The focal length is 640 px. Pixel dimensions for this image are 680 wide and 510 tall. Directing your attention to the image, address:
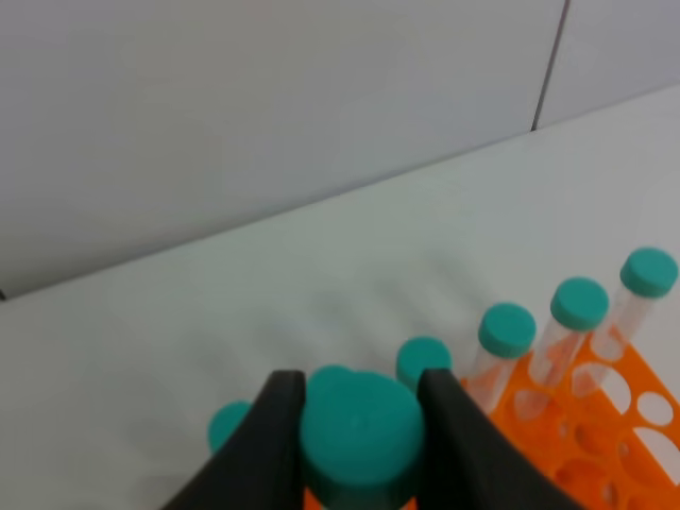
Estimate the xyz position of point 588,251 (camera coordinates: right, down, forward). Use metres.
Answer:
(0.163, -0.005, 0.439)

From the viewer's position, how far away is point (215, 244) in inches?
17.36

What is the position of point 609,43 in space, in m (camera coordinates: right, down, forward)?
(0.203, -0.167, 0.504)

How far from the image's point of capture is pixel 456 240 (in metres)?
0.452

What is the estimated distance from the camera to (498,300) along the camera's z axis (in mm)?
419

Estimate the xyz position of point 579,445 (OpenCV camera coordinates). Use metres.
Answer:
(0.113, 0.090, 0.314)

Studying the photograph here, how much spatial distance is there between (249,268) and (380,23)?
17.7 cm

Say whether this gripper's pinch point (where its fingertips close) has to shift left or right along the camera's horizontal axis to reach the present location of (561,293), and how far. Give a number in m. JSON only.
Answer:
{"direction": "right", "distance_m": 0.086}

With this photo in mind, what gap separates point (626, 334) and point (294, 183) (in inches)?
10.17

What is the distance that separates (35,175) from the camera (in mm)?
372

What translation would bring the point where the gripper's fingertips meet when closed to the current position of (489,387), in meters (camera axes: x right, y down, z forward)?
(0.060, 0.027, 0.165)

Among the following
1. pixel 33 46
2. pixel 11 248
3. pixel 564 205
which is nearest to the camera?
pixel 33 46

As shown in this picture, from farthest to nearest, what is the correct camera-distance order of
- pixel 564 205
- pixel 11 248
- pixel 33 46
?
1. pixel 564 205
2. pixel 11 248
3. pixel 33 46

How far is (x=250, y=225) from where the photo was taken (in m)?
0.455

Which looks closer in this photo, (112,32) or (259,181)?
(112,32)

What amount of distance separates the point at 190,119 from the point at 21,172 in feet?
0.325

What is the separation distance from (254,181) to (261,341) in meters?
0.120

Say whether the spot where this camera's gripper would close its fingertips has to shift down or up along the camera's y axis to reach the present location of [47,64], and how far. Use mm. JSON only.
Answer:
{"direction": "up", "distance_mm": 129}

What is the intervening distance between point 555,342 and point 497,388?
0.109 feet

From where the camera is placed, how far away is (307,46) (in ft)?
1.287

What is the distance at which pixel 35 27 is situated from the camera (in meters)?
0.315

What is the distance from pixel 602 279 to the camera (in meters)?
0.421

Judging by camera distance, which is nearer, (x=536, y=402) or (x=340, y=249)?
(x=536, y=402)

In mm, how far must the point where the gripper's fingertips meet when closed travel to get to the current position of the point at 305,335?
275

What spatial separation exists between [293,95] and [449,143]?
0.507ft

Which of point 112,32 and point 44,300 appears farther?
point 44,300

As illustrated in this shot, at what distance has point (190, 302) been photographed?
409 millimetres
